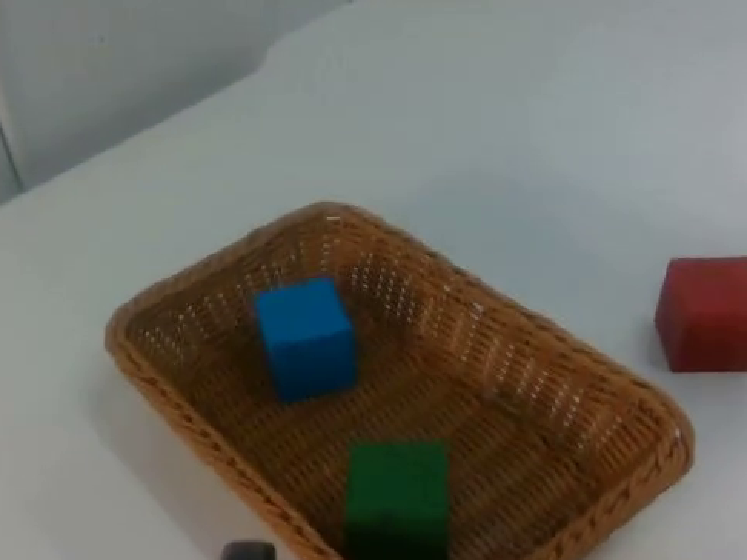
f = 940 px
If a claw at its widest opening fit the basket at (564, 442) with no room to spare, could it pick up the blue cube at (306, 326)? yes
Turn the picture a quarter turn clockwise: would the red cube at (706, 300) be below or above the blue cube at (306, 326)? below
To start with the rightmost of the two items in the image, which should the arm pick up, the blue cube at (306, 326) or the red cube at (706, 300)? the red cube
